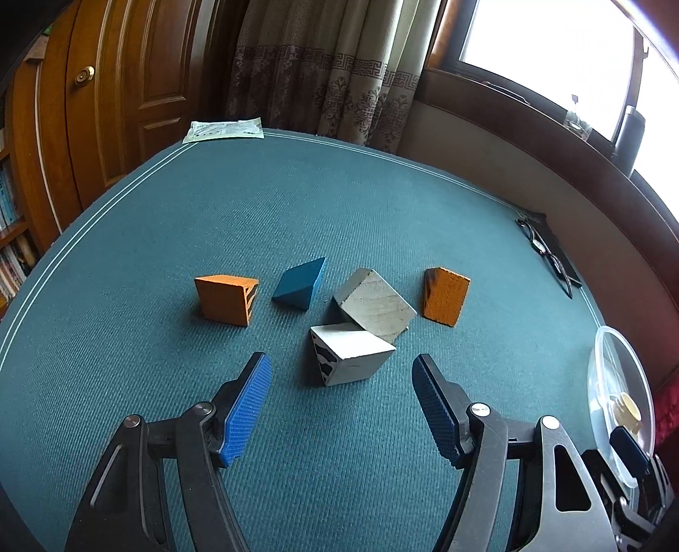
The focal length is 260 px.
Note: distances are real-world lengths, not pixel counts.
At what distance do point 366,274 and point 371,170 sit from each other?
26.8 cm

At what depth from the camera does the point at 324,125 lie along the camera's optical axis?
614 mm

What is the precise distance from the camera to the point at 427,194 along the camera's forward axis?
35.2 centimetres

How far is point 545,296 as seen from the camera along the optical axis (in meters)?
0.26

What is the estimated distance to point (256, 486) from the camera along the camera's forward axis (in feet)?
0.32

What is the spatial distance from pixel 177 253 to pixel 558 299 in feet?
1.46

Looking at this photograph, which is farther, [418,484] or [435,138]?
[435,138]

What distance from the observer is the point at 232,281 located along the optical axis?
0.14 metres

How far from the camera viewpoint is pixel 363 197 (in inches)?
11.79

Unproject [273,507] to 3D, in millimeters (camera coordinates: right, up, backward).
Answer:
(-33, -109, -92)

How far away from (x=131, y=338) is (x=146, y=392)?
41 mm

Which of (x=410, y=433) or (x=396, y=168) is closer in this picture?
(x=410, y=433)

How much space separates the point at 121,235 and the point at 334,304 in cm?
21.5

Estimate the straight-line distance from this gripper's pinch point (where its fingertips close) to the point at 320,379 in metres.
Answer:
0.03

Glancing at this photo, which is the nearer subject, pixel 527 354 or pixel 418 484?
pixel 418 484

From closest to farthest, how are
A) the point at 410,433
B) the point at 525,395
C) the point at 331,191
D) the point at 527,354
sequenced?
the point at 410,433 → the point at 525,395 → the point at 527,354 → the point at 331,191

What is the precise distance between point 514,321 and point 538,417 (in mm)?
100

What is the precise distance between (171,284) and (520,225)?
1.692 ft

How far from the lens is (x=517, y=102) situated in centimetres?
37.3

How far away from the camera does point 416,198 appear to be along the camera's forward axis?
0.33m

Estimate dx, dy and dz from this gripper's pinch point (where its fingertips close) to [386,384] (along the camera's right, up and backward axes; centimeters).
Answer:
(2.9, -2.5, -2.2)

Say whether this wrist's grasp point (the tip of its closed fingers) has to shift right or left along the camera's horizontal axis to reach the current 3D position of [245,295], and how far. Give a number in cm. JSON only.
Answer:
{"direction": "left", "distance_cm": 5.1}

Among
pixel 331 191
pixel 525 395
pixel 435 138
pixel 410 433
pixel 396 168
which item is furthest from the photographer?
pixel 435 138

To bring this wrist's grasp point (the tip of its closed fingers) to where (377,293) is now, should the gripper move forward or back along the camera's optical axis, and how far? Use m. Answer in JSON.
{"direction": "forward", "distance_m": 0.023}

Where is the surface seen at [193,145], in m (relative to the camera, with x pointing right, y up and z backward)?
(-0.240, 0.232, -0.331)

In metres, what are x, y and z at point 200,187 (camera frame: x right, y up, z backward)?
(-0.160, 0.114, -0.252)

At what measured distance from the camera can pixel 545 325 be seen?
0.22 m
